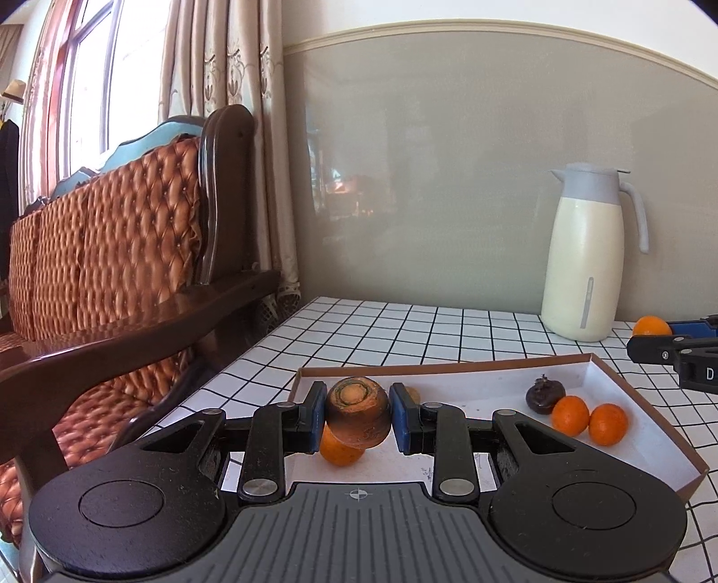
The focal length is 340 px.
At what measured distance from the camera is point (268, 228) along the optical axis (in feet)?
2.141

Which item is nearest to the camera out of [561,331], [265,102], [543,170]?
[561,331]

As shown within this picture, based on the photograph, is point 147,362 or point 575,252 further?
point 575,252

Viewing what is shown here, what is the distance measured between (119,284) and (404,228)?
60.6cm

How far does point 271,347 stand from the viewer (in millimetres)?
468

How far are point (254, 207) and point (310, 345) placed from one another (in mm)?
328

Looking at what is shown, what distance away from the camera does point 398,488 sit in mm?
61

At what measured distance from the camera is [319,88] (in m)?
0.572

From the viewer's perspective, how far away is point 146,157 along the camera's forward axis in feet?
1.813

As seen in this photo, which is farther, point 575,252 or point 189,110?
point 189,110

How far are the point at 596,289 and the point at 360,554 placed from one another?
1.656 ft

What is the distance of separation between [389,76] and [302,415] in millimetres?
641

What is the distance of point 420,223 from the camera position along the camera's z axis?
606mm

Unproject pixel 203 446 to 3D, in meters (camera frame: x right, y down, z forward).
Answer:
(-0.039, 0.034, 0.072)

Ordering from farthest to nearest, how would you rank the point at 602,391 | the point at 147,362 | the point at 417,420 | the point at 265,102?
the point at 265,102 → the point at 147,362 → the point at 602,391 → the point at 417,420

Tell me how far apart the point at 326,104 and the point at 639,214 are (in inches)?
23.66

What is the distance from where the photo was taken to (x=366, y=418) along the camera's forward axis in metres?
0.127

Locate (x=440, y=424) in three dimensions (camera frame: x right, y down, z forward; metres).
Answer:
(0.023, 0.033, 0.089)

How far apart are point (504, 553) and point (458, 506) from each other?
0.016 meters

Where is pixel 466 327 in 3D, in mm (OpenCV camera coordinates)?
(174, 29, 518)

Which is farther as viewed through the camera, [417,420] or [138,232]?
[138,232]

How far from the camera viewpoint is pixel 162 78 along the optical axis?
560 millimetres

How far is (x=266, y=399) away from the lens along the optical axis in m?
0.350
